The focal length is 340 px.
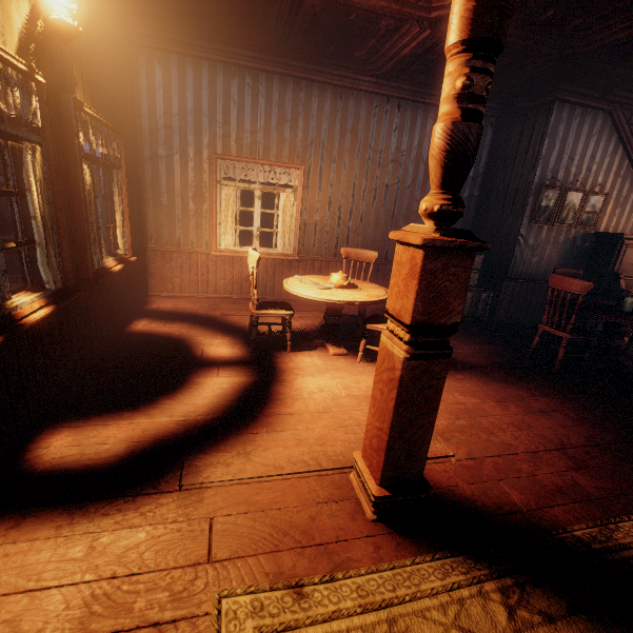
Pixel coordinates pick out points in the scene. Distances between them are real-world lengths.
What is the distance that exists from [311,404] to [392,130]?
5462mm

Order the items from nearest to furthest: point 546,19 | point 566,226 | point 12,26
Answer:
point 12,26
point 546,19
point 566,226

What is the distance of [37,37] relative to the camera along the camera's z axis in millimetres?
2502

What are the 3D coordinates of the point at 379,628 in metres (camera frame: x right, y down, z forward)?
(0.27, 1.35, 1.44)

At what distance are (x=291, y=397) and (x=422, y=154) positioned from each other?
5.59m

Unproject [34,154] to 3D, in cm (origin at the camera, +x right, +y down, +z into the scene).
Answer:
(-202, -116, 242)

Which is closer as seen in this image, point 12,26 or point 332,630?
point 332,630

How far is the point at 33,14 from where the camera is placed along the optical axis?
248cm

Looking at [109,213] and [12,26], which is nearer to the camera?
[12,26]

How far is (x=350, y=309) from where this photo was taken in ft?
21.2

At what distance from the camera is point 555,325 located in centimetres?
449

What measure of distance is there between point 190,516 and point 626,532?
8.63 feet

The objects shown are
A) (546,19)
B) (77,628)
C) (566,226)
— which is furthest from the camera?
(566,226)

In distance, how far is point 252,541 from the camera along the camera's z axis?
1787mm

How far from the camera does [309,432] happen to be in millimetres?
2733

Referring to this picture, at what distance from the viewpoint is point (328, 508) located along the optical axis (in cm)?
204

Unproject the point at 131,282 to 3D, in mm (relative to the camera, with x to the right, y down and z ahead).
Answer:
(-2710, -488, 4922)

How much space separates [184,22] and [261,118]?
1524 millimetres

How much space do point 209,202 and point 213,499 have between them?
509 centimetres

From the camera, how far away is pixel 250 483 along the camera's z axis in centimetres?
216

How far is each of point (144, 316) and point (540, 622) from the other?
516cm

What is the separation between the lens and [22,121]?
2.43m

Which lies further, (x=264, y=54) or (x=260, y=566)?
(x=264, y=54)
